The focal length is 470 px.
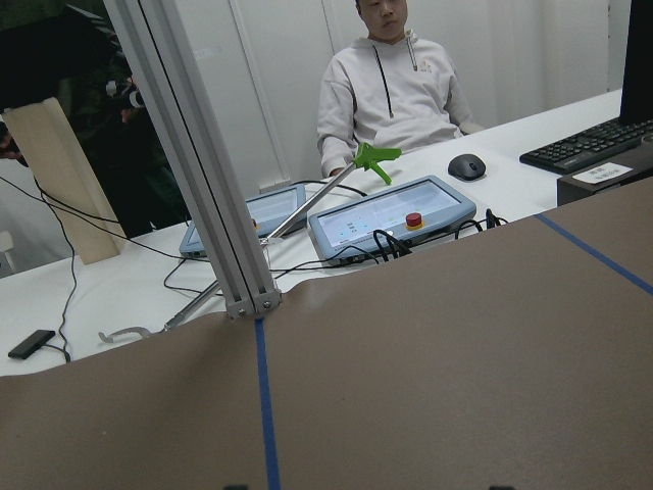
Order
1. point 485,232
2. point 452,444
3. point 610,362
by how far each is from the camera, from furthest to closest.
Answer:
1. point 485,232
2. point 610,362
3. point 452,444

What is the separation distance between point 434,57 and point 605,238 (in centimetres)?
139.9

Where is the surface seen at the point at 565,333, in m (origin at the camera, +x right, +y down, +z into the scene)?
(0.227, 0.086, 0.447)

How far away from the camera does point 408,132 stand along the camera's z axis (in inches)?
66.05

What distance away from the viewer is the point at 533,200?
900mm

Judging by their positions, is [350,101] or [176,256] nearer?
[176,256]

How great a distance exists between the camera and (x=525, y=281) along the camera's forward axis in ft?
1.74

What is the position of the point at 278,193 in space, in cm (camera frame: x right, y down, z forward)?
(-12.5, -12.8, 121.1)

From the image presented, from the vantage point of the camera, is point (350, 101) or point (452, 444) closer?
point (452, 444)

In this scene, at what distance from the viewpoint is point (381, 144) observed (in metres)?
1.70

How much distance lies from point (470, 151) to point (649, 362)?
88.9 cm

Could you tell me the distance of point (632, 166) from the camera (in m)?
0.78

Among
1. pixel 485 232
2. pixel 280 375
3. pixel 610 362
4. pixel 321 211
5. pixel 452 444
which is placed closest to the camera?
pixel 452 444

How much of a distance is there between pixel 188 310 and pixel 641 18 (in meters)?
0.84

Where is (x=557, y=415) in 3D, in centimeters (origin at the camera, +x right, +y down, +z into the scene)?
(18.3, 13.7, 37.3)

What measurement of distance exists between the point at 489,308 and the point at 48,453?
1.578ft

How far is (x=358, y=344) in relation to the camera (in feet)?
1.66

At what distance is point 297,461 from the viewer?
397 mm

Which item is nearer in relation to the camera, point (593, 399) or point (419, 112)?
point (593, 399)

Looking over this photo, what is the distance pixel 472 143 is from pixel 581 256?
774 millimetres

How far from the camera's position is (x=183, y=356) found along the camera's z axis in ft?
1.85

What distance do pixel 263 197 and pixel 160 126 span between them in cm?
73.0

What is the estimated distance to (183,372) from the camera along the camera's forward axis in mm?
539
